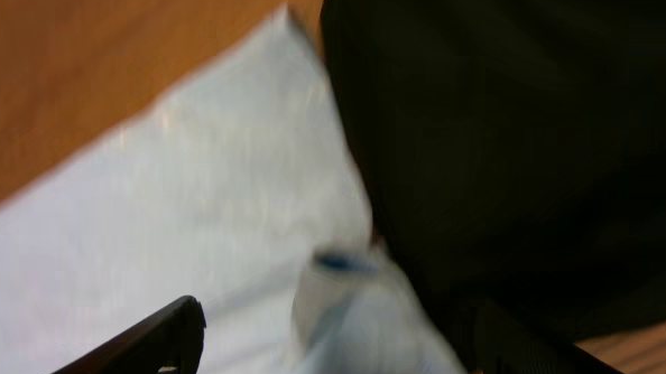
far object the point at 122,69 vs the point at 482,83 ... the point at 122,69
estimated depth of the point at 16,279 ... 25.0 cm
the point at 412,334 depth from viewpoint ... 16.6 cm
